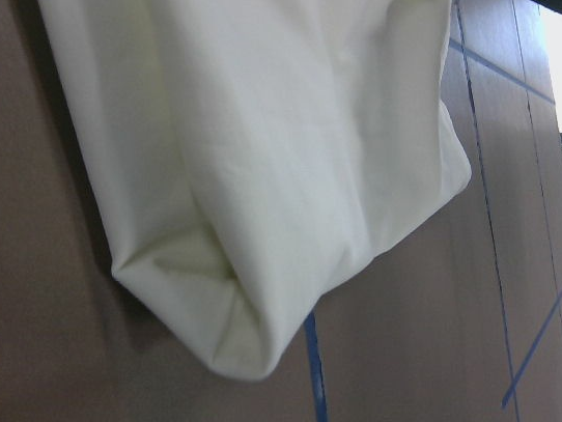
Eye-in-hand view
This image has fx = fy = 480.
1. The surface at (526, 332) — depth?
25 inches
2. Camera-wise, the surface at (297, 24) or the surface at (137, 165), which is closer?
the surface at (137, 165)
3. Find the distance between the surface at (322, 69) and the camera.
11 inches
